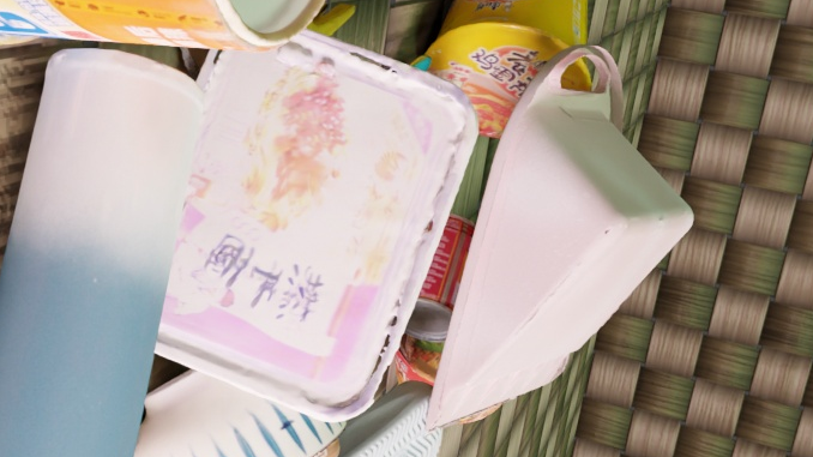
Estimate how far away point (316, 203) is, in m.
0.517
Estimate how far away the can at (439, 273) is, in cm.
92.9
